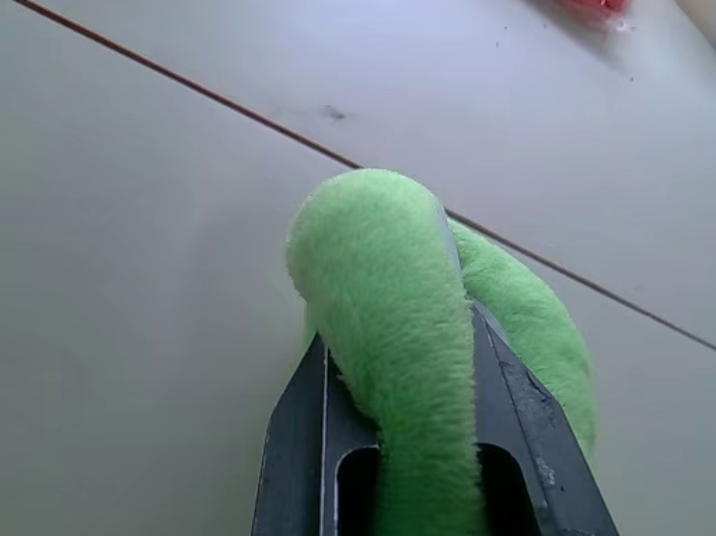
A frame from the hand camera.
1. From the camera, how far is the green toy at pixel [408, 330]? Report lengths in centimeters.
6.6 cm.
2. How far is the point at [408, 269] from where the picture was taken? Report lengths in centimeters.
7.2 cm.
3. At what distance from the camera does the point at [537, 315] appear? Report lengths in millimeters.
103 mm.
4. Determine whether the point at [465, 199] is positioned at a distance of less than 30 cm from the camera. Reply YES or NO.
YES.
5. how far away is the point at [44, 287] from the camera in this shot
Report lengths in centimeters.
10.1 cm.
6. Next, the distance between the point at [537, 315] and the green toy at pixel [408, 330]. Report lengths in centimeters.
4.6 cm.
